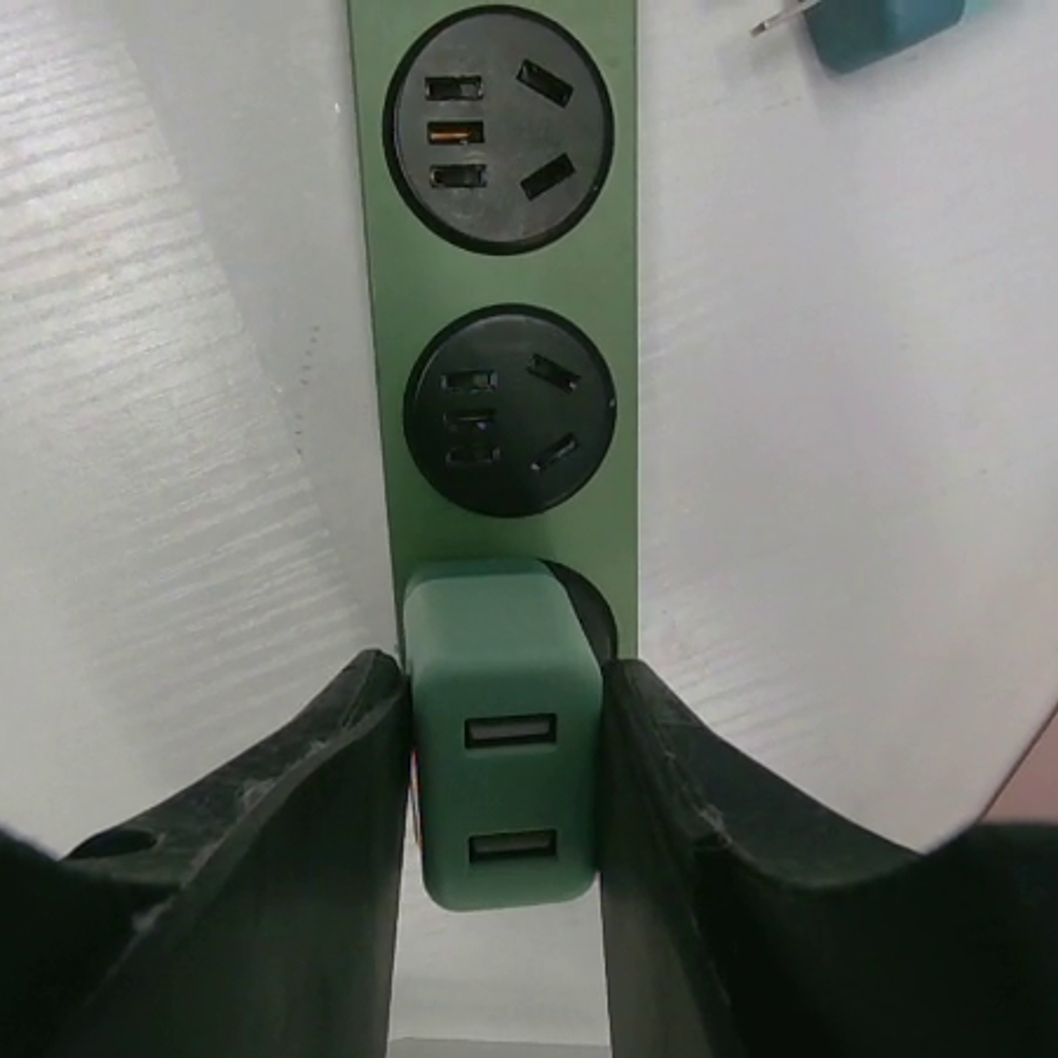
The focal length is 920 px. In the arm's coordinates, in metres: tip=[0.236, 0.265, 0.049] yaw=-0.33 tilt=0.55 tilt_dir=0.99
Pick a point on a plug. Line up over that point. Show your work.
Plug: pixel (500, 765)
Where the gripper would land: (504, 671)
Gap right in the picture ≈ -0.003 m
Gap up in the picture ≈ -0.002 m
Picture right, in the arm's axes = (cos(yaw), sin(yaw)) = (cos(-0.33), sin(-0.33)) = (0.946, -0.324)
Picture up, in the arm's axes = (-sin(yaw), cos(yaw)) = (0.324, 0.946)
Move = gap right * picture right + gap up * picture up = -0.003 * (0.946, -0.324) + (-0.002) * (0.324, 0.946) = (-0.003, -0.001) m
Target = tip + move = (0.236, 0.265) + (-0.003, -0.001) = (0.233, 0.264) m
Distance to move = sqrt((-0.003)^2 + (-0.001)^2) = 0.003 m
Lined up before the move (within 0.02 m)? 0.003 < 0.02, so yes
